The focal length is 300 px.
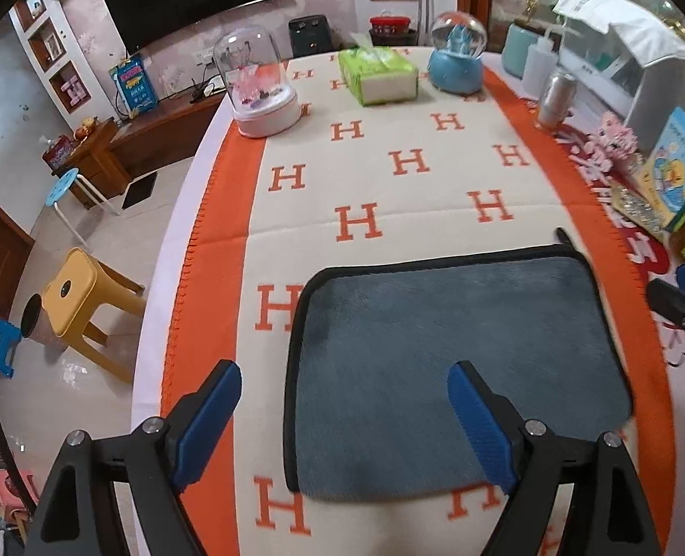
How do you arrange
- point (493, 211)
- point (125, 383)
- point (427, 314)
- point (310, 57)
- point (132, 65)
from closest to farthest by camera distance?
point (427, 314) → point (493, 211) → point (310, 57) → point (125, 383) → point (132, 65)

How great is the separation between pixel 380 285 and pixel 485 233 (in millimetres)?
127

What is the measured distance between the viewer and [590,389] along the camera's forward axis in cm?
17.3

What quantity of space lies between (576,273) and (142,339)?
0.448 m

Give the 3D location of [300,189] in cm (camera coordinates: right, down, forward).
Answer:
(-4.9, -10.3, 33.8)

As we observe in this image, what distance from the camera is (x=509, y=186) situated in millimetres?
309

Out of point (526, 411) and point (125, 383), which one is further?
point (125, 383)

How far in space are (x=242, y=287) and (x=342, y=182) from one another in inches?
6.39

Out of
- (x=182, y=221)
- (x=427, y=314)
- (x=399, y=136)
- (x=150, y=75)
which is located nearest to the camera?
(x=427, y=314)

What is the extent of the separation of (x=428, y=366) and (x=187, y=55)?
2.192 meters

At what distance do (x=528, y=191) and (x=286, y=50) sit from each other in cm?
187.2

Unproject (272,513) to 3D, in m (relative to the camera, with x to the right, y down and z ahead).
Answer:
(-0.055, 0.184, 0.179)

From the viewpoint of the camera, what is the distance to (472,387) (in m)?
0.091

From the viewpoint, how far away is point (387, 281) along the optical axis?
257mm

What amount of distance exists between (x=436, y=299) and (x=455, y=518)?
183mm

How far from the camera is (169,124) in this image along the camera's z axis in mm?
1452

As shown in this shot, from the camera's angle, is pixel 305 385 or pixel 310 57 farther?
pixel 310 57

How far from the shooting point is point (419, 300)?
0.245 metres

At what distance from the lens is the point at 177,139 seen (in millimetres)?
1562

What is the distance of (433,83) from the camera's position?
434 millimetres

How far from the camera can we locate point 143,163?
65.44 inches

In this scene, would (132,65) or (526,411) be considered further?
(132,65)

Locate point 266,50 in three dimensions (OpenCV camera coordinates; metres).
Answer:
(-0.105, -0.316, 0.321)
